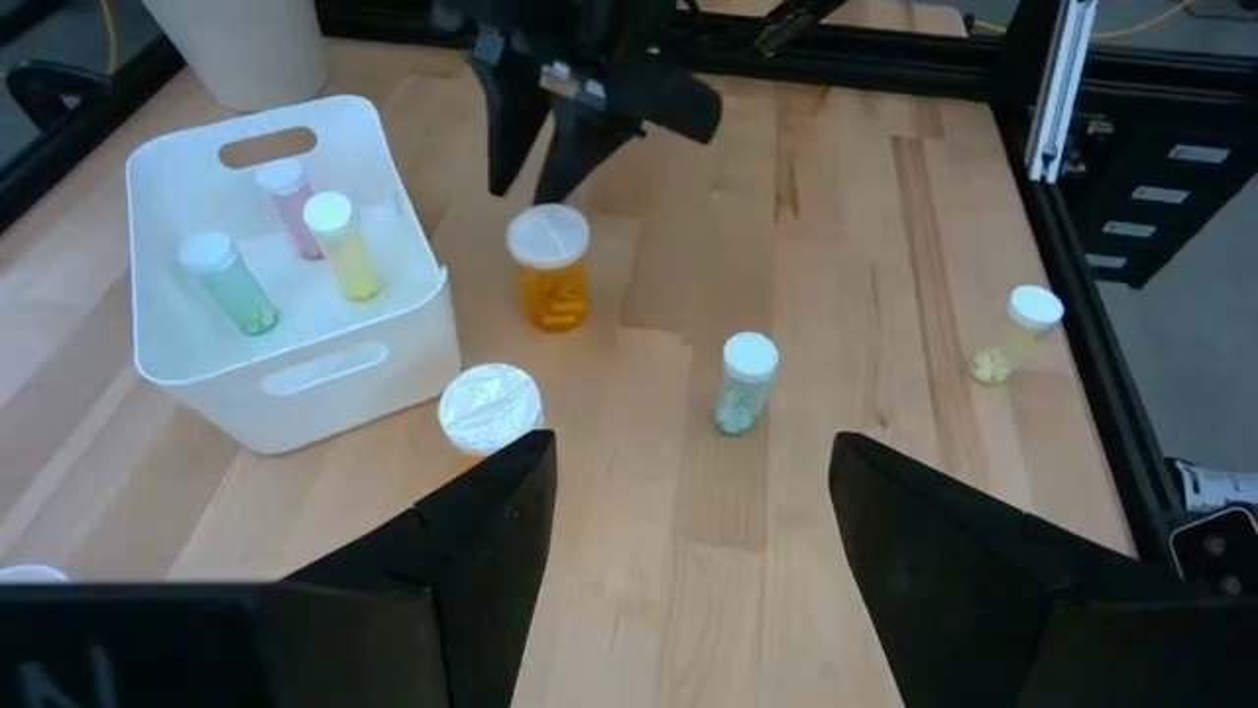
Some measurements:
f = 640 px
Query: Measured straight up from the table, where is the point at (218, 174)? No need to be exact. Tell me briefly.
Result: Its height is 55 mm.
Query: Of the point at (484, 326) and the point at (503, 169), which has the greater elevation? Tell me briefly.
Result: It's the point at (503, 169).
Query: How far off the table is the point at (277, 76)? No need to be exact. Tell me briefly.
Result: Its height is 25 mm.
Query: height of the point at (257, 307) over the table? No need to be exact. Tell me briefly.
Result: Its height is 23 mm.
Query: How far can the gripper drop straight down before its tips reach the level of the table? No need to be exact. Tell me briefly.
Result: I'd estimate 209 mm.
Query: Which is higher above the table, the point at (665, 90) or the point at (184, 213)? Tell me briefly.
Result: The point at (665, 90) is higher.
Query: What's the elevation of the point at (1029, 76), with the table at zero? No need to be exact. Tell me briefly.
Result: It's 32 mm up.
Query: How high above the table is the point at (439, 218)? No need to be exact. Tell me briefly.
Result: It's 0 mm up.
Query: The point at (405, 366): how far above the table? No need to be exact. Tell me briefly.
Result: It's 40 mm up.
